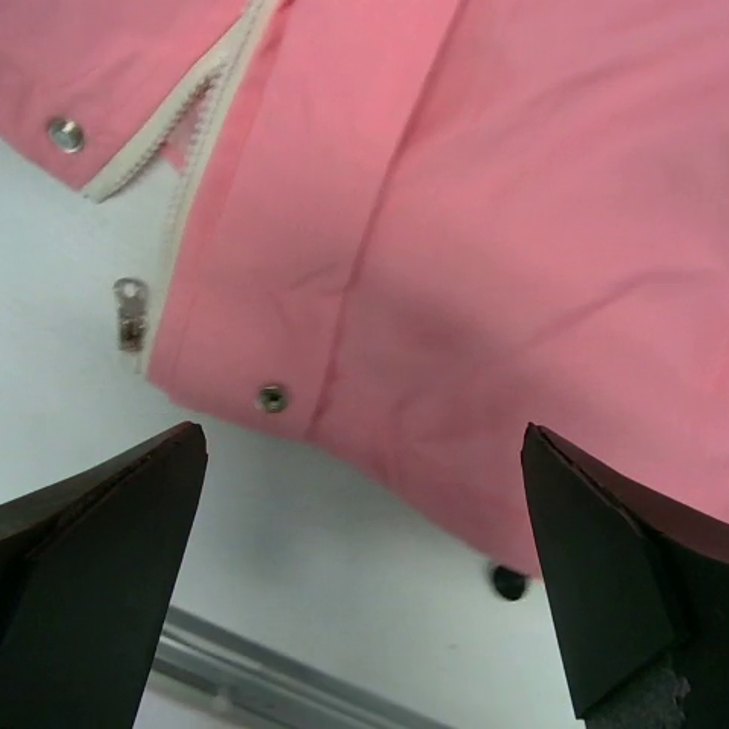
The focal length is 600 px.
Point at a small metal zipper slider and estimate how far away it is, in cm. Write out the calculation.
Position in the image: (129, 289)
Edges: (130, 278), (130, 351)
Apparent span = 351 - 278 = 73 px
True span: about 2.6 cm
Distance from the camera = focal length * true span / apparent span = 600 * 2.6 / 73 = 21.4 cm
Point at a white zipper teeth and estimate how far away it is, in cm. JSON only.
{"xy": [199, 143], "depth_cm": 17.9}
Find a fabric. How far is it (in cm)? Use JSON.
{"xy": [480, 219], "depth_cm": 18.4}
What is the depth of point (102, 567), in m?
0.097
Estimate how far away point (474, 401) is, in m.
0.206
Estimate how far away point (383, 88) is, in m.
0.168
